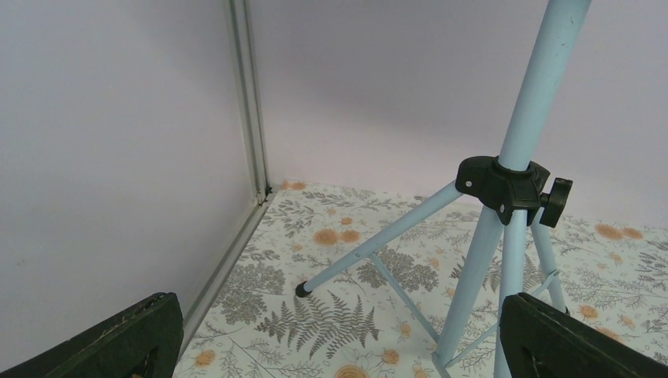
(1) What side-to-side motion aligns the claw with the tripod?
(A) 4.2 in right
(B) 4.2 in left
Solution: A
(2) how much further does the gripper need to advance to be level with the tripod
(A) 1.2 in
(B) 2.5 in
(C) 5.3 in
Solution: C
